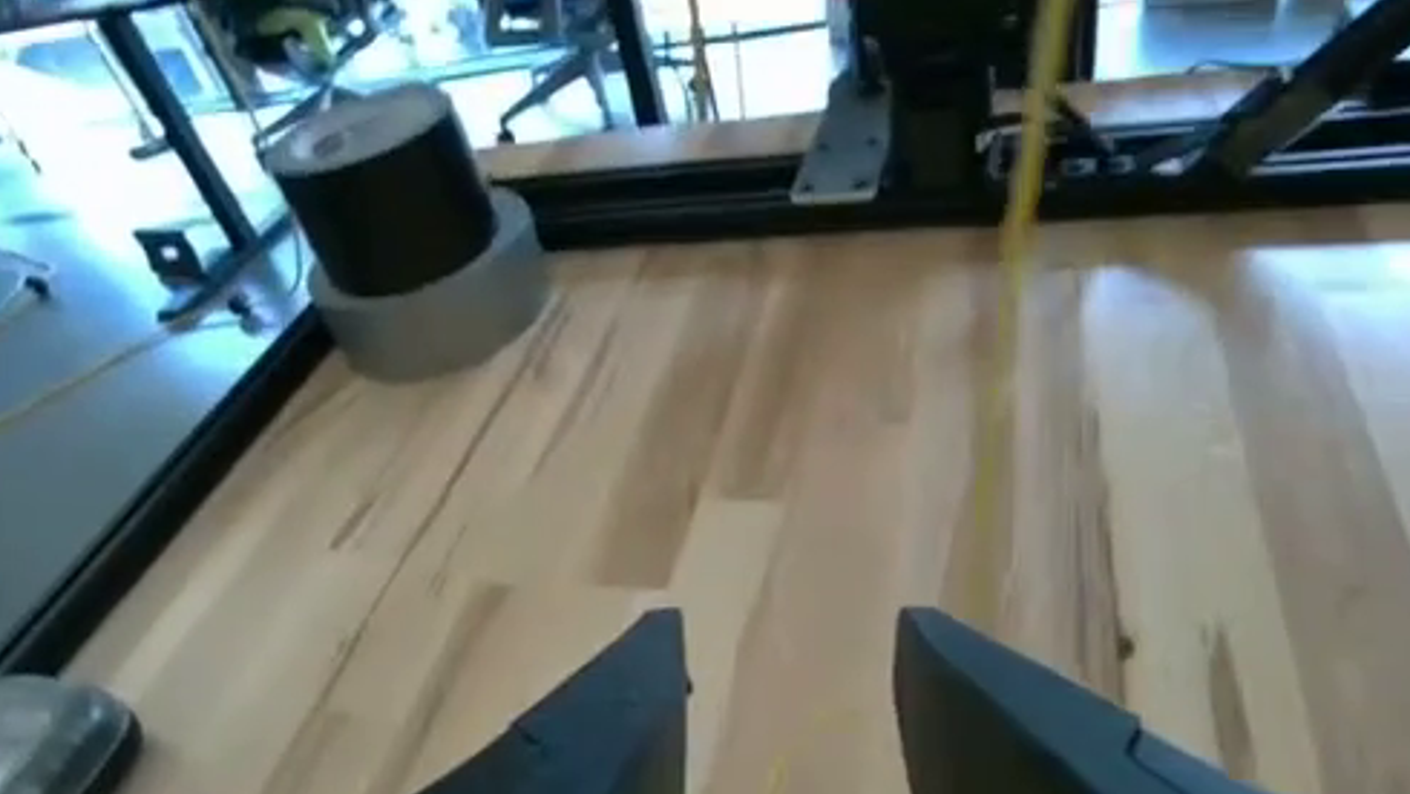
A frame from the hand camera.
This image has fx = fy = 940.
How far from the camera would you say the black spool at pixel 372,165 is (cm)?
48
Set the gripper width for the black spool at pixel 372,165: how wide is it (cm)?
10
